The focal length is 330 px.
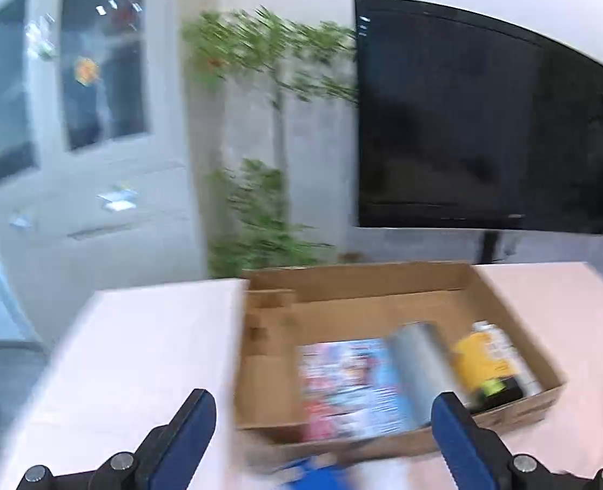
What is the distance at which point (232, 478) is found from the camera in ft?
1.116

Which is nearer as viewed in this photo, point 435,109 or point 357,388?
point 357,388

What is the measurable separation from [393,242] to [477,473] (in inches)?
51.97

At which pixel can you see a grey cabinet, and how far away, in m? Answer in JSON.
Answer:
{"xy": [87, 118], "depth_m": 0.792}

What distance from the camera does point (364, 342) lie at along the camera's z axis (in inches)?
19.75

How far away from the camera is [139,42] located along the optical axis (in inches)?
28.16

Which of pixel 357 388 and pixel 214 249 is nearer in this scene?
pixel 357 388

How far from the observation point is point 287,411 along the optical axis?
39.6 cm

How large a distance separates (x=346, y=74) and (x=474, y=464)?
3.853 feet

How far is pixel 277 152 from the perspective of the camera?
1.208m

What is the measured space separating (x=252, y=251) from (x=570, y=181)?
47.09 inches

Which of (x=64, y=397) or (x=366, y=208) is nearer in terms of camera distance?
(x=64, y=397)

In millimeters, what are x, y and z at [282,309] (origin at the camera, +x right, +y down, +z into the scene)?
(-35, 114, 589)

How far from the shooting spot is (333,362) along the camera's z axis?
47.3 centimetres

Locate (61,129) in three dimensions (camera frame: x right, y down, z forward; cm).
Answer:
(-73.3, -38.7, 78.9)

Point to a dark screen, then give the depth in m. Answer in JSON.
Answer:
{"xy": [482, 118], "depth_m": 0.868}

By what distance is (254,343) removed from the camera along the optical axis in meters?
0.512

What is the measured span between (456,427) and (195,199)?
0.917 metres

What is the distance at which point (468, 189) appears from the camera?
3.178 ft
